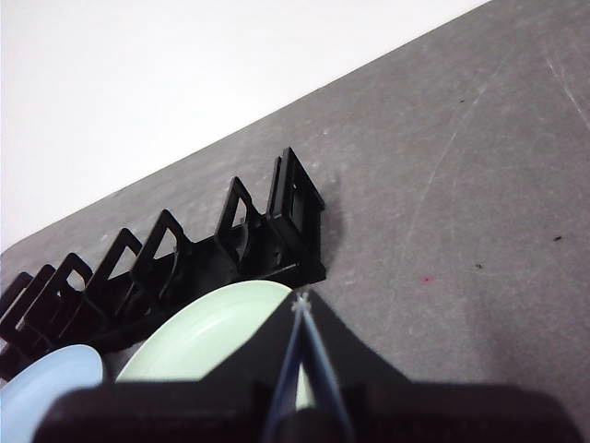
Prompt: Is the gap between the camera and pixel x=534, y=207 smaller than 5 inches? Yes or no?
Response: No

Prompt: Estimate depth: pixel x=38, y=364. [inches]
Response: Roughly 17.2 inches

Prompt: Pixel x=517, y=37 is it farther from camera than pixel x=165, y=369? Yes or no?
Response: Yes

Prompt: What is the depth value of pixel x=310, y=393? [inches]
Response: Roughly 4.5 inches

